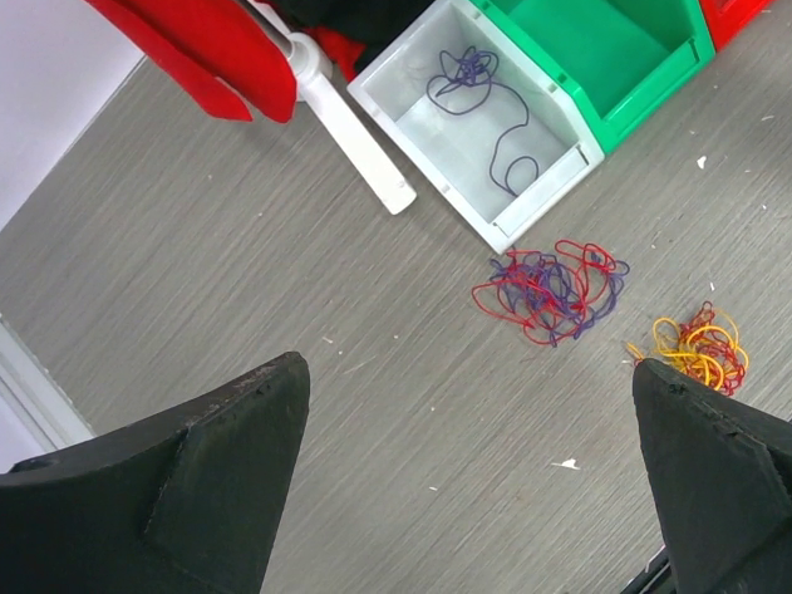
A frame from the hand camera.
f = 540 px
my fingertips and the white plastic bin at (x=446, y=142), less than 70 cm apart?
yep
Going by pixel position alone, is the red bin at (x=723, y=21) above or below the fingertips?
above
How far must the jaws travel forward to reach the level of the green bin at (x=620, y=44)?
around 39.8 cm
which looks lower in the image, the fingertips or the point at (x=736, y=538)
the point at (x=736, y=538)
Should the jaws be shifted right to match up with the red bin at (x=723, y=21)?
yep
